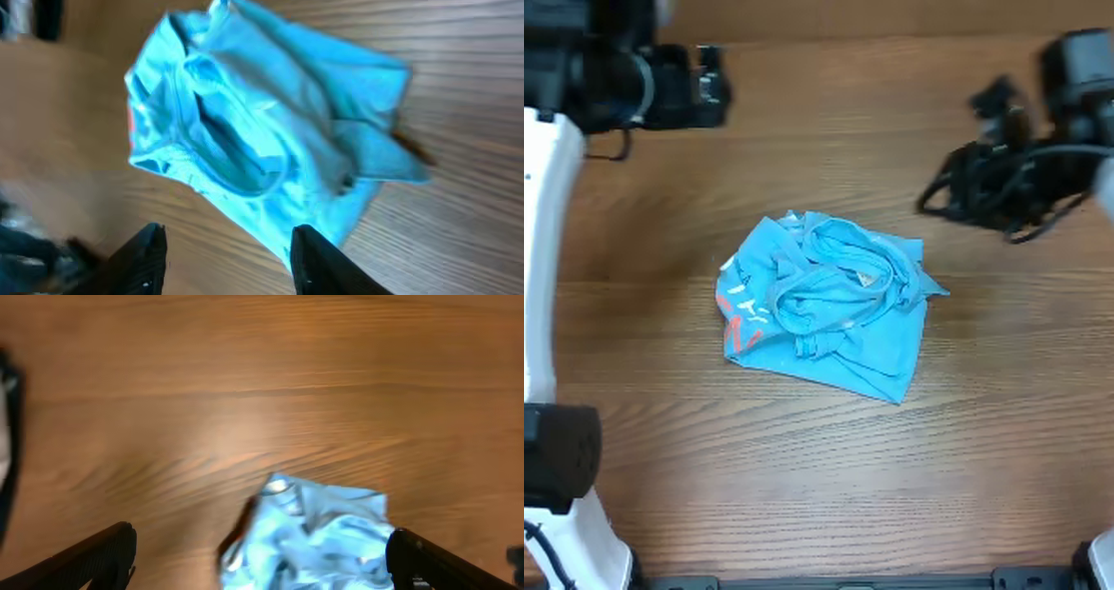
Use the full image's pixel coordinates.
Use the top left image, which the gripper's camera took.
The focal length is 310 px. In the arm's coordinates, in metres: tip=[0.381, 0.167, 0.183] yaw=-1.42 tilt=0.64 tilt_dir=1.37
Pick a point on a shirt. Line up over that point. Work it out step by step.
Shirt: at (258, 120)
Where the gripper would land: (356, 134)
Gap right in the picture ≈ -0.059 m
Gap up in the picture ≈ 0.011 m
Picture right, in the arm's axes = (cos(yaw), sin(yaw)) = (cos(-1.42), sin(-1.42)) = (0.150, -0.989)
Picture up, in the arm's axes = (-sin(yaw), cos(yaw)) = (0.989, 0.150)
Move = gap right × picture right + gap up × picture up = -0.059 × (0.150, -0.989) + 0.011 × (0.989, 0.150) = (0.002, 0.060) m
Goal = tip + move = (0.381, 0.167) + (0.002, 0.060) = (0.383, 0.227) m
Distance to move = √(0.002² + 0.060²) = 0.060 m
Already lined up (within 0.02 m)? 0.060 ≥ 0.02, so no
